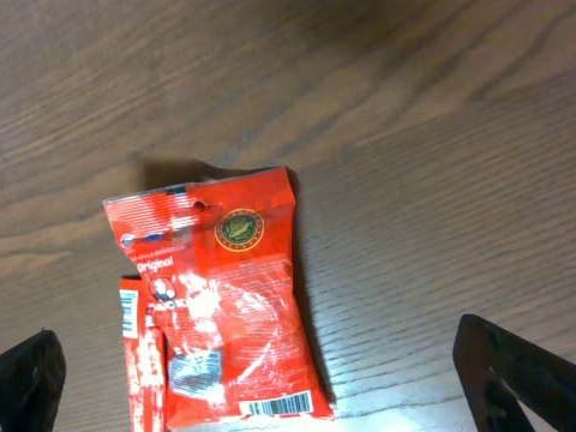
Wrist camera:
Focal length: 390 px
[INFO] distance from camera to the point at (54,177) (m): 0.27
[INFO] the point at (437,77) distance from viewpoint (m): 0.23
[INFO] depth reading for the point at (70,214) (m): 0.27
